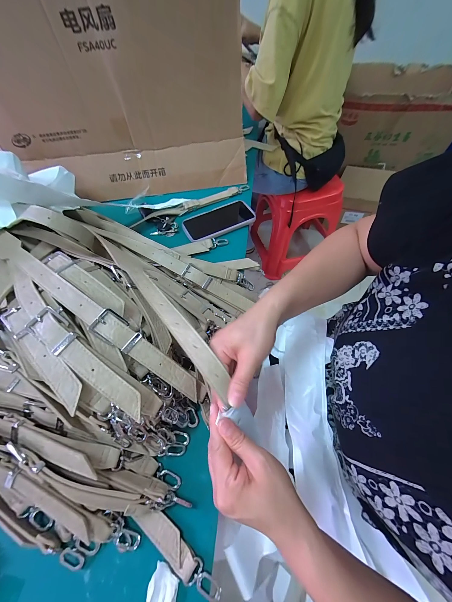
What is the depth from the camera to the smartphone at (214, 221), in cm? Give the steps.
Edge pixels: (186, 234), (252, 210)
Physical span across the line of sight ~ 16.8 cm
Span in pixels = sqrt((252 - 186)**2 + (234 - 210)**2) = 70 px
Focal length ~ 220 px
Distance from the camera = focal length * physical span / span in pixels = 220 * 16.8 / 70 = 52.8 cm
